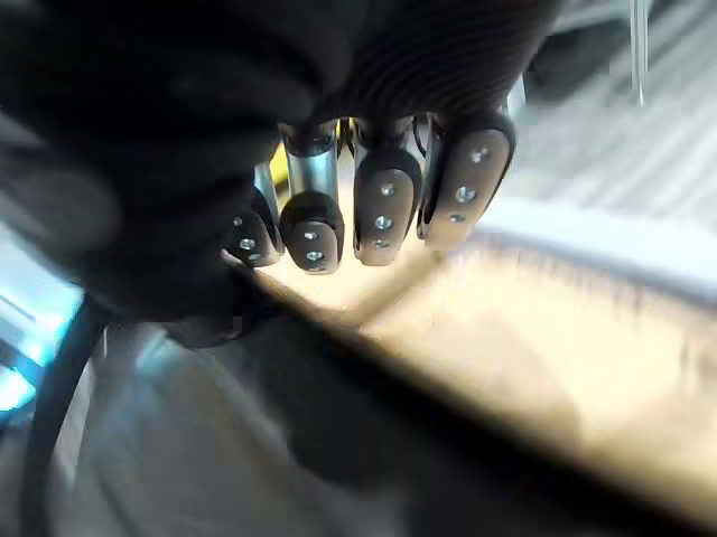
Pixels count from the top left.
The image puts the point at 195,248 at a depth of 6.9 centimetres.
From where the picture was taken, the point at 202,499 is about 14.6 centimetres away.
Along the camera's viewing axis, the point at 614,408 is 9.0 centimetres out.
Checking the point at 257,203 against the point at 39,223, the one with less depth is the point at 39,223.
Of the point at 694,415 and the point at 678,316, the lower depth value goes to the point at 694,415.
